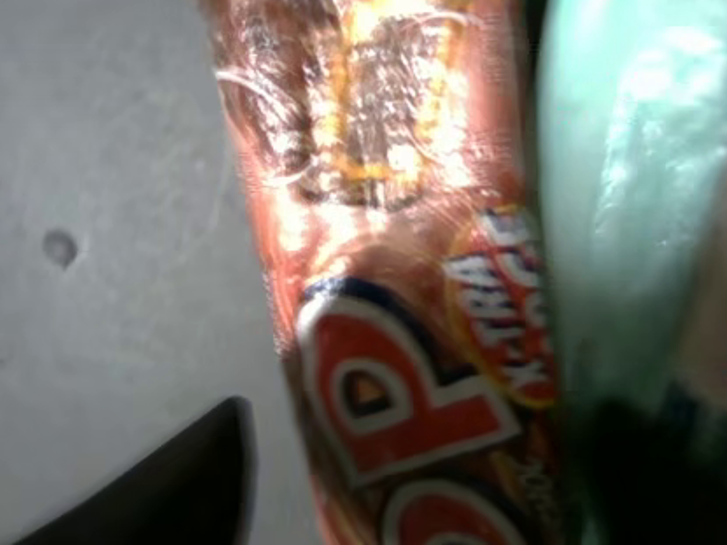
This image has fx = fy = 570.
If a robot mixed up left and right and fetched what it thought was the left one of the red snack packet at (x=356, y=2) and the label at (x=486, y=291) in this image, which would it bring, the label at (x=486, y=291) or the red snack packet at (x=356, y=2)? The label.
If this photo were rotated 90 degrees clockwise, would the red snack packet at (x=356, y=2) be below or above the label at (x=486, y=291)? Above.
